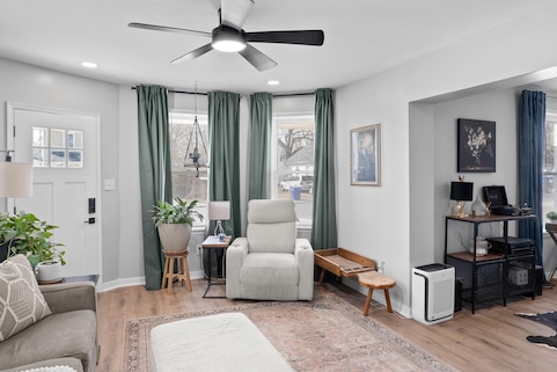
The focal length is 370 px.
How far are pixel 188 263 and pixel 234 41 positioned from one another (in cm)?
332

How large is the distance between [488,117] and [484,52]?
5.70 feet

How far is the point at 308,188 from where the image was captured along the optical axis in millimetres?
5110

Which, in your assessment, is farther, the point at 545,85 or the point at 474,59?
the point at 545,85

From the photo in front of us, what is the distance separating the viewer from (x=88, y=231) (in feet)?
13.8

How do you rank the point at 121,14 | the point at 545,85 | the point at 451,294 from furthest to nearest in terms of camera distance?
the point at 545,85 > the point at 451,294 > the point at 121,14

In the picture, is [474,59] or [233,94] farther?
[233,94]

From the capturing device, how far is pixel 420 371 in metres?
2.68

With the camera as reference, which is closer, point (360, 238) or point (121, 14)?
point (121, 14)

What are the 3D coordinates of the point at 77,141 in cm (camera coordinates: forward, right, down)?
(410, -227, -50)

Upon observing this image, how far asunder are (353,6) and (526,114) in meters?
3.27

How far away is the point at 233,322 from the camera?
7.89 ft

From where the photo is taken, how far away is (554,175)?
5081mm

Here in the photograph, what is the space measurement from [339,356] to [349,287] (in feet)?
5.84

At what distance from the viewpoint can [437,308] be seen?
350 cm

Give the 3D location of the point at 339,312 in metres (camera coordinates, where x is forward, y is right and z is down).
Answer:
(3.78, 0.61, 1.26)

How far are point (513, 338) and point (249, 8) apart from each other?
334cm

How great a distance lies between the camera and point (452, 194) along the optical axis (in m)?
3.92

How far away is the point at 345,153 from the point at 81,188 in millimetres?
3147

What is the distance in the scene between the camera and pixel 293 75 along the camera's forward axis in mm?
4109

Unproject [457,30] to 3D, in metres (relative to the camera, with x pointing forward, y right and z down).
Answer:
(2.78, 1.36, -1.18)

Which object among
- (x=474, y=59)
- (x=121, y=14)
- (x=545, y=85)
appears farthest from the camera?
(x=545, y=85)

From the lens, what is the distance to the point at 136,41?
2.94m
